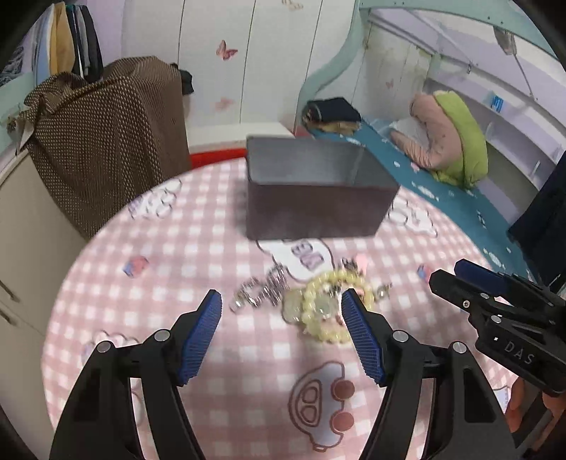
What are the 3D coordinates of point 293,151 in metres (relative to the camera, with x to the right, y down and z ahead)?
(0.010, -0.099, 0.239)

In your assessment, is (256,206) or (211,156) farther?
(211,156)

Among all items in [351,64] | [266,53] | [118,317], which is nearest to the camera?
[118,317]

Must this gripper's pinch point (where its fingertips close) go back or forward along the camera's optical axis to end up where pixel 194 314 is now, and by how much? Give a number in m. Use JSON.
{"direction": "back", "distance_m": 0.043}

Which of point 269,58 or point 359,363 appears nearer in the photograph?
point 359,363

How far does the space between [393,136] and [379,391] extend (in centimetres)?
153.1

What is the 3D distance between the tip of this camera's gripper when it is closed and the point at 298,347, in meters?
0.050

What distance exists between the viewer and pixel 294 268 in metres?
0.193

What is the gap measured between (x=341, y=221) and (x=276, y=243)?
0.217ft

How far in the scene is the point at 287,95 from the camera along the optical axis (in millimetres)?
1210

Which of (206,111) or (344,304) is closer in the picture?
(344,304)

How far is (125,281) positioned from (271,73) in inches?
54.38

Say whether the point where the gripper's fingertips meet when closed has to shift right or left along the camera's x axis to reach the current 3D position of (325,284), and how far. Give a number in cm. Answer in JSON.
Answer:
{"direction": "right", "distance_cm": 3.5}

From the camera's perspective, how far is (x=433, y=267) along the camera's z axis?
0.213 metres

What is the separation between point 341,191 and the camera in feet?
0.580

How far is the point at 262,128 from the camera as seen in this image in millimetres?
1206

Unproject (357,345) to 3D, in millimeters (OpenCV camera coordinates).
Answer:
(34, 51, 90)

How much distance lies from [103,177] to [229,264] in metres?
0.645

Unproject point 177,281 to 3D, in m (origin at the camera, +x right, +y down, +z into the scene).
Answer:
(-0.091, 0.038, 0.168)

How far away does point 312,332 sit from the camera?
5.76 inches

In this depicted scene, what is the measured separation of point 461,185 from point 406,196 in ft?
4.105

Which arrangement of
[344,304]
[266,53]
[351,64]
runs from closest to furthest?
[344,304], [266,53], [351,64]

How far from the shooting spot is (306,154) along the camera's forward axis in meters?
0.244

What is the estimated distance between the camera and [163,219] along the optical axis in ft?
0.698

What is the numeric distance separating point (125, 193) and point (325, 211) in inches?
24.79

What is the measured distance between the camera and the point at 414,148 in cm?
112.2

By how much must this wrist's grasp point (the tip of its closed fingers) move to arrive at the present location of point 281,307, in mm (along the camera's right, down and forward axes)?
(-3, 21, 36)
